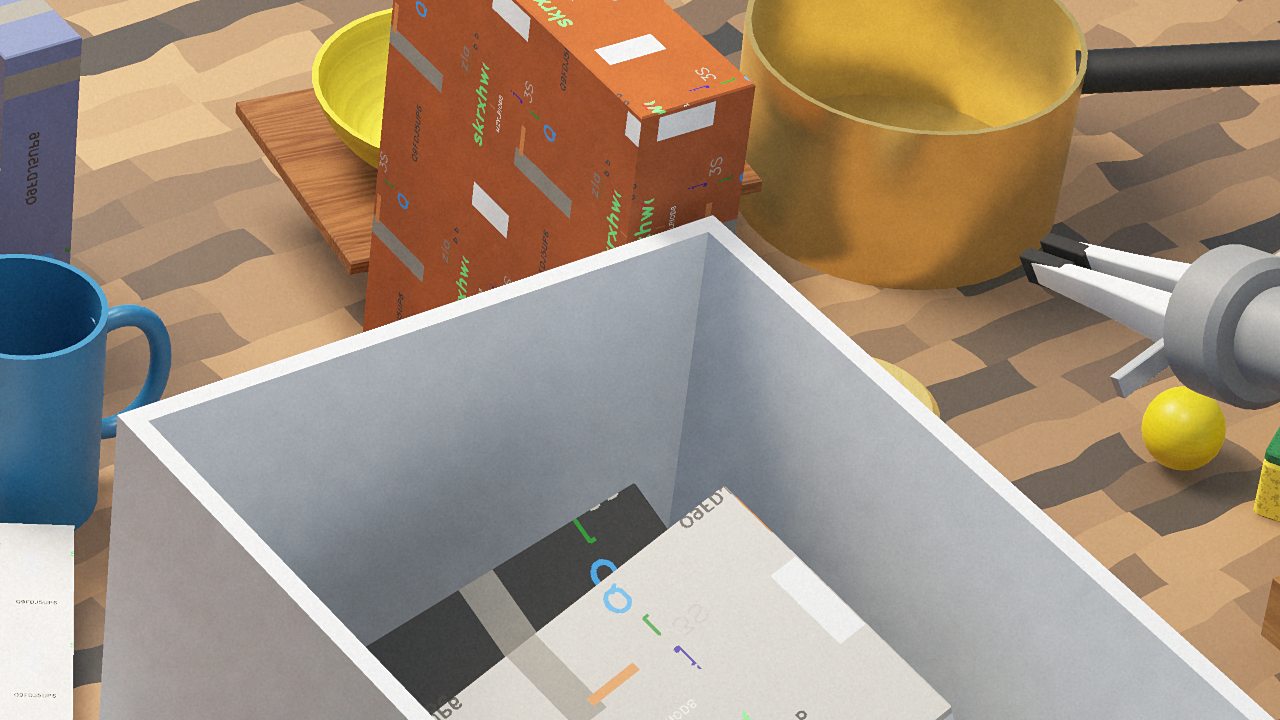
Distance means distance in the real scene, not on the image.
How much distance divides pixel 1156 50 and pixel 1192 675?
63.1 centimetres

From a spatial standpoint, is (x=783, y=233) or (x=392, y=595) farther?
(x=783, y=233)

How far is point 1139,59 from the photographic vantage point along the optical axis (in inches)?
113.66

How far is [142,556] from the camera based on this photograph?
240.0cm

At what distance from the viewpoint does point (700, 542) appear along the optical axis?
2.434 metres

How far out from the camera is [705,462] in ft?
8.469

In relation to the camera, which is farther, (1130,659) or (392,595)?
(392,595)

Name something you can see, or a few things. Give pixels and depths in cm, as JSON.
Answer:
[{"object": "pot", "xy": [934, 80], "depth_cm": 299.8}]

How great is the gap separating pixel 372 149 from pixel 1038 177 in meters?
0.341

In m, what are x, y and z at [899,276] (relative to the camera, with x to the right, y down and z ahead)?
(0.127, -0.041, 2.876)

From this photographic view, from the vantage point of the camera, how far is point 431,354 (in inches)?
96.92

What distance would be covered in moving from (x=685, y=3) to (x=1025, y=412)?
366 millimetres

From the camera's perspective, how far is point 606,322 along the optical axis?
251.8 cm

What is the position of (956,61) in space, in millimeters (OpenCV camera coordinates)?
(161, -152, 2988)

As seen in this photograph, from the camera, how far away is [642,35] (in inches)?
99.95

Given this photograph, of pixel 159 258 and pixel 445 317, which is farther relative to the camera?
pixel 159 258

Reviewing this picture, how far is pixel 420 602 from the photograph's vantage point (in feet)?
8.362

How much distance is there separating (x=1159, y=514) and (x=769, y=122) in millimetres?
282
